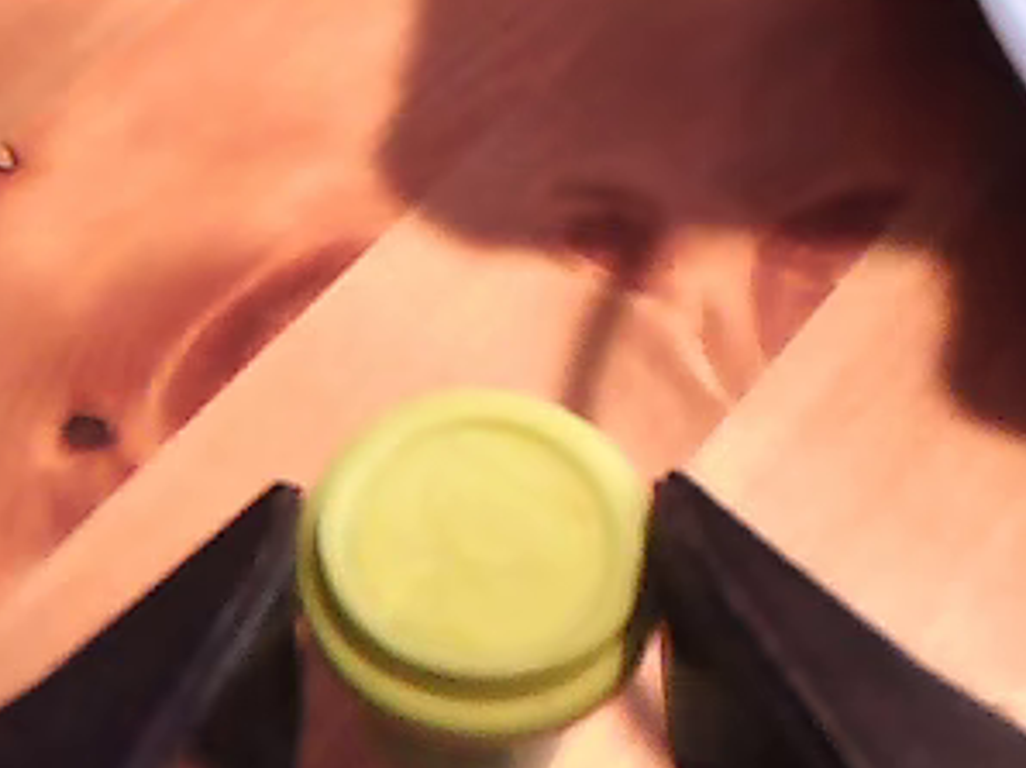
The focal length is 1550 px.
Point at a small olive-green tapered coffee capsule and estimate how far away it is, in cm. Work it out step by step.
Position in the image: (469, 587)
Edge pixels: (345, 446), (603, 704)
Size in the image = √((603 - 345)² + (704 - 446)²) = 365 px
Physical size ≈ 2.8 cm
Depth = focal length · physical size / size in the image = 1550 · 2.8 / 365 = 11.9 cm
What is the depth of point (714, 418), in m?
0.185
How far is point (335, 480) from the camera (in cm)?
12.5
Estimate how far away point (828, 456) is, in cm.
18.3
